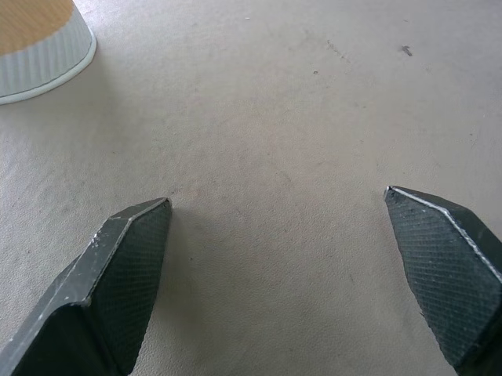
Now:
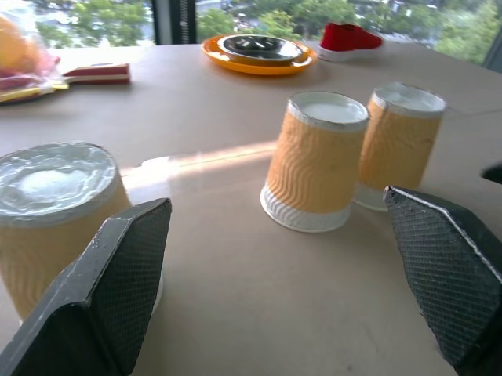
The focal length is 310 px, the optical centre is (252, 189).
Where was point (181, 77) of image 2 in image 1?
out of view
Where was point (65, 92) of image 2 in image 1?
out of view
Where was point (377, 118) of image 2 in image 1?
out of view
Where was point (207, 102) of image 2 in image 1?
out of view
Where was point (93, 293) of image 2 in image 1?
on the gripper
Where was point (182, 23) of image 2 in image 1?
out of view
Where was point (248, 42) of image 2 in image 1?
out of view
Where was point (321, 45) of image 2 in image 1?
out of view
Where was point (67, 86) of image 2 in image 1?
out of view
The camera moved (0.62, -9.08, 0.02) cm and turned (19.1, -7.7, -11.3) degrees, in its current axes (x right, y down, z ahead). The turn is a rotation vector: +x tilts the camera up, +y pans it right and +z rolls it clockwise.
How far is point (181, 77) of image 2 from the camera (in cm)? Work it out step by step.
Match in image 1: out of view, so can't triangulate
Depth ≈ 49.4 cm
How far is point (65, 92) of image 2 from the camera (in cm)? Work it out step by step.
Match in image 1: out of view, so can't triangulate
Depth ≈ 41.9 cm
